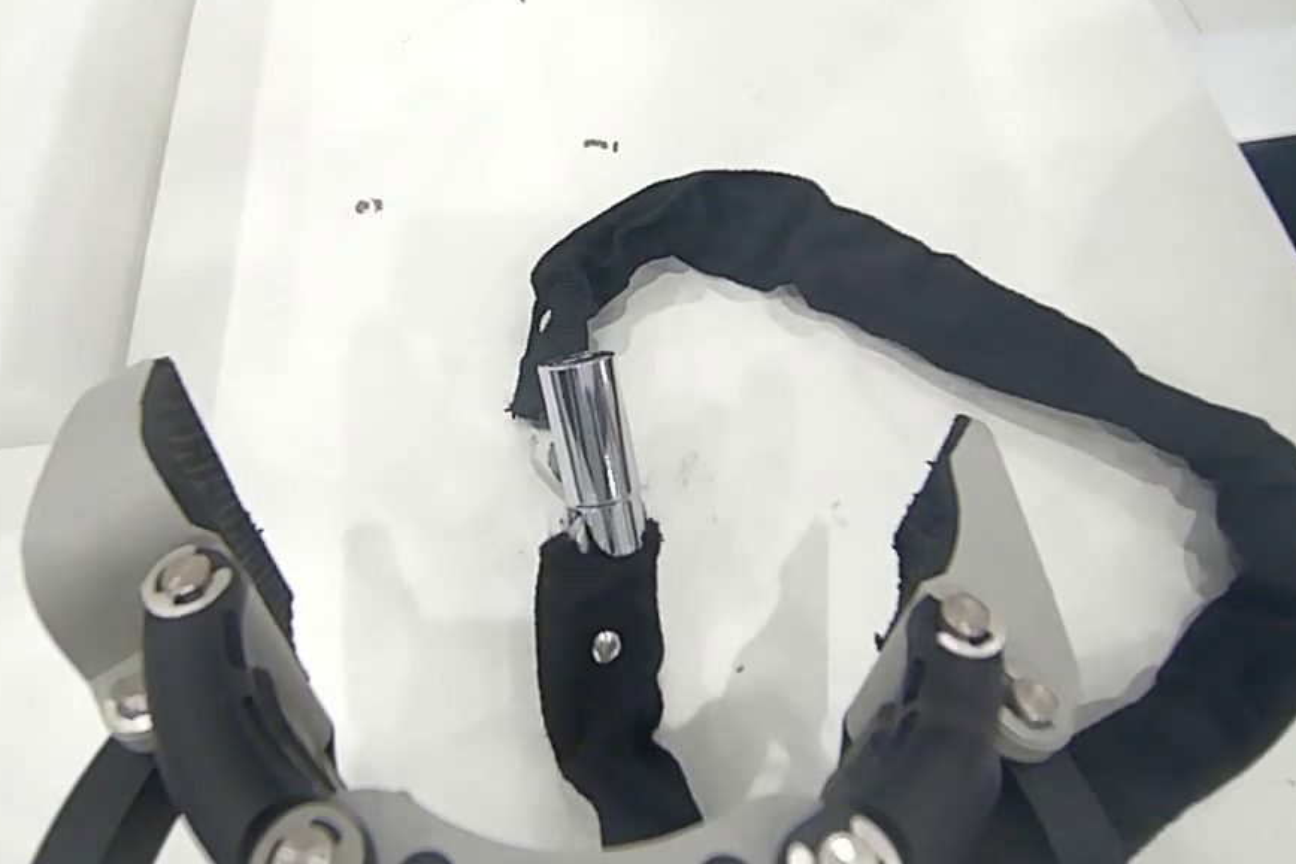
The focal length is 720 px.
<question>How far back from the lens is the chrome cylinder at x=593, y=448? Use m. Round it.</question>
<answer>0.16 meters</answer>
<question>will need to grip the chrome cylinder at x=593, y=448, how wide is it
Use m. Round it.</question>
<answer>0.02 meters</answer>
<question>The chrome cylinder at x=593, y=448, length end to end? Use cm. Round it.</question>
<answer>5 centimeters</answer>
